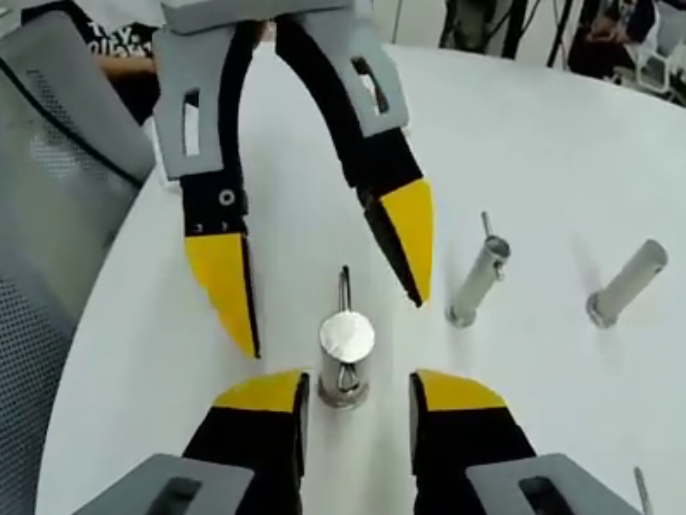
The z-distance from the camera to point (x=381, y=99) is 13.5 cm.
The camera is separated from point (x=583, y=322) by 19.7 cm.
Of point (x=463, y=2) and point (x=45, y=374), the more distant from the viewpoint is point (x=463, y=2).
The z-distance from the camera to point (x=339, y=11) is 12.4 cm.
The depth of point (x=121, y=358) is 17.6 cm.
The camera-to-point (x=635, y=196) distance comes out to 27.5 cm.
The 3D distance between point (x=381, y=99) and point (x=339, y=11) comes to 4.2 cm.
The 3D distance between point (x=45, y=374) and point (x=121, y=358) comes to 9.0 cm.
